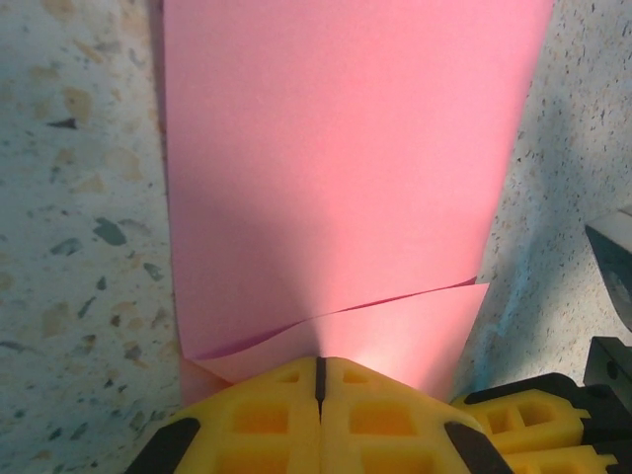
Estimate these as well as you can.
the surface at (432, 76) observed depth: 9 centimetres
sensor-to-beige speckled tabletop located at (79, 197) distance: 5 centimetres
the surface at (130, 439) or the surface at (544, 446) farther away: The surface at (544, 446)
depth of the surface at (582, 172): 16 centimetres
